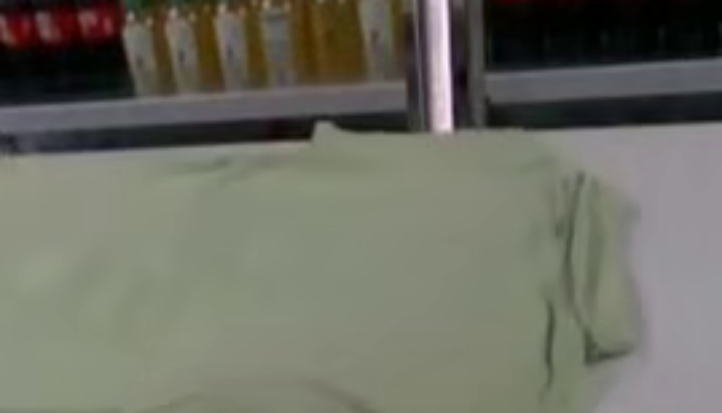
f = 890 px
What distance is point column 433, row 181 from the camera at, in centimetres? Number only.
64.0
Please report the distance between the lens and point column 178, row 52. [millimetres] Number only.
1339
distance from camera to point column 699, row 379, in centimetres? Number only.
38.9
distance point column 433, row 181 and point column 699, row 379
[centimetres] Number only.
28.4
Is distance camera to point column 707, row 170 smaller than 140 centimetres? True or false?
True
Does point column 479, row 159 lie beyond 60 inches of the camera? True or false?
False
